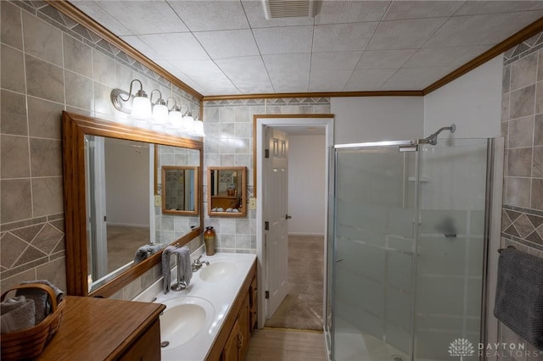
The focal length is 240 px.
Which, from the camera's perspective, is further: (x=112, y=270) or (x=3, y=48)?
(x=112, y=270)

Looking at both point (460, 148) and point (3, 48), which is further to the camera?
point (460, 148)

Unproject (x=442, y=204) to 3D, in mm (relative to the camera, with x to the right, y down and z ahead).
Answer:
(1220, 173, 1721)

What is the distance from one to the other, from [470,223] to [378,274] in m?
0.78

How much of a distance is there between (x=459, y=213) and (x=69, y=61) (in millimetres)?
2395

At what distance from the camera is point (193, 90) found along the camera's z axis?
2.19 metres

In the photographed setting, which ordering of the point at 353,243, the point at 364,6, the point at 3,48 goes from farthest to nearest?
the point at 353,243 → the point at 364,6 → the point at 3,48

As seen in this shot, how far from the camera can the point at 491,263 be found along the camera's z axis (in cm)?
152

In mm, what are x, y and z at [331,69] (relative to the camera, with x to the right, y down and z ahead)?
(433, -801, 1744)

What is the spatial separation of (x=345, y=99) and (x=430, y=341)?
6.82ft

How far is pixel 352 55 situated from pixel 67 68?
1.50 meters

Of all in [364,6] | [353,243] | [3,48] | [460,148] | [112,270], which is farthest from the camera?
[353,243]

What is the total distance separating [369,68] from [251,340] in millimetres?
2555

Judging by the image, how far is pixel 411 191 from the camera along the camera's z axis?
1.78m

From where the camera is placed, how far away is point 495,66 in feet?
4.75

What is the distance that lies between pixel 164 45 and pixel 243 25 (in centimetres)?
50

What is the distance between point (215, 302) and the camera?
1534mm

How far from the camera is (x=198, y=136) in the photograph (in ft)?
6.98

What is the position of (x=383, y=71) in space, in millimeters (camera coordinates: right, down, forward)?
(823, -804, 1777)

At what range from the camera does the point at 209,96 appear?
7.79ft

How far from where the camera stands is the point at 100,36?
47.7 inches

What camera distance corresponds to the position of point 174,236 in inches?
75.1

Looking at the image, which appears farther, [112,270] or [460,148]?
[460,148]
